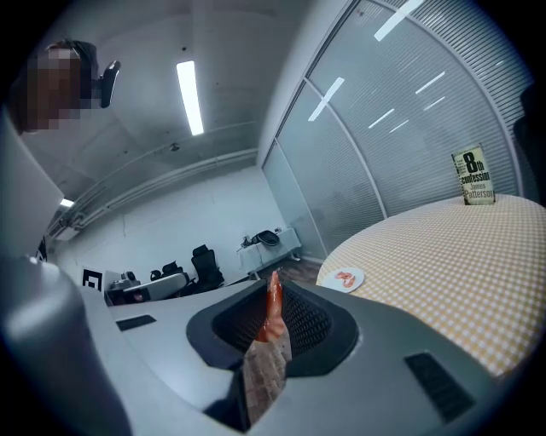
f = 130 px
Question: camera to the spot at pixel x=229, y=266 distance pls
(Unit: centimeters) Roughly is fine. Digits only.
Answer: 264

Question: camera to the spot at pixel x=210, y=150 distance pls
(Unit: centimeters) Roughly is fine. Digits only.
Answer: 277

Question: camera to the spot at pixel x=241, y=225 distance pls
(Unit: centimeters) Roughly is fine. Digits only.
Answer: 286

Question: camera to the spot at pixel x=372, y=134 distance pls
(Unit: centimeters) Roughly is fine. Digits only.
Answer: 79

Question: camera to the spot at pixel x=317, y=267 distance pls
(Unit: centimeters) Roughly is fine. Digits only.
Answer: 210

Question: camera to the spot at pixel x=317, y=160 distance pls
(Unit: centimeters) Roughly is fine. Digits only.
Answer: 145

